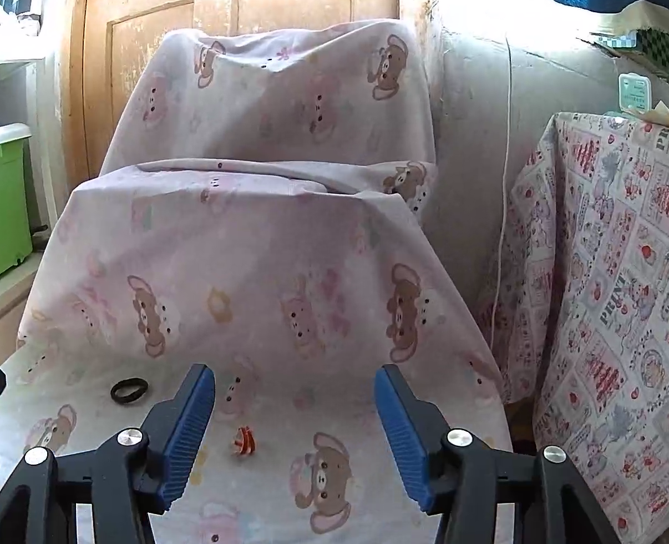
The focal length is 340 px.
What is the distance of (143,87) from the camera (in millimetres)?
391

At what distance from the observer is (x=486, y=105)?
399 mm

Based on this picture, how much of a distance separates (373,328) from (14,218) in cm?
67.2

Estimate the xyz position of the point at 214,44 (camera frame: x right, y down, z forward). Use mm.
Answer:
(-164, -335, 394)

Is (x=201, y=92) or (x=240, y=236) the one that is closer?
(x=240, y=236)

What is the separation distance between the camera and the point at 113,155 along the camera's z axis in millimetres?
397

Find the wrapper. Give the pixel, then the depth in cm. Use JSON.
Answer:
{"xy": [244, 441], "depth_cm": 25.0}

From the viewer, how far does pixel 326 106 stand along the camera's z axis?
41.7cm

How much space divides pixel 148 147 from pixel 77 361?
31.0 centimetres

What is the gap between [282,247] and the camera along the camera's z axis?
0.29 m

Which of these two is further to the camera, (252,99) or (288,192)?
(252,99)

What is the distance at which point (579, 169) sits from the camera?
316 millimetres

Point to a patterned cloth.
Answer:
(629, 297)

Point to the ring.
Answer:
[128,389]

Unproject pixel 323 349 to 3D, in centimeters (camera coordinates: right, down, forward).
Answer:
(-1.0, 7.5, 32.5)

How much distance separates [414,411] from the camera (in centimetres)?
8.9

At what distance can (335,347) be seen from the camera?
12.78 inches

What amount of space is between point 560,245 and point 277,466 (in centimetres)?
42.1

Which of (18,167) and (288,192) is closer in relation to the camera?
(288,192)

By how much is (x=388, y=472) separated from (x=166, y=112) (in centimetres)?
52.2
